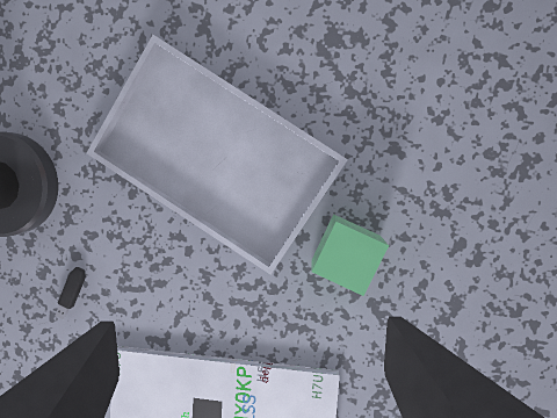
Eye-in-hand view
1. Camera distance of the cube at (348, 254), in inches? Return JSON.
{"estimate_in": 13.6}
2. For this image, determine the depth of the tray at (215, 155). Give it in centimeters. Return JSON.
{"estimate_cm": 38.2}
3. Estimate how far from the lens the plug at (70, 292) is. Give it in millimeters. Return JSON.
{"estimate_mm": 397}
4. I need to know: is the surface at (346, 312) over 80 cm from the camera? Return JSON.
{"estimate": false}
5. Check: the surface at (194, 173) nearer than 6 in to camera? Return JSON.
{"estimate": false}
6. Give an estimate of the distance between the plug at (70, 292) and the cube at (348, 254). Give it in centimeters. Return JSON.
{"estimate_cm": 24.2}
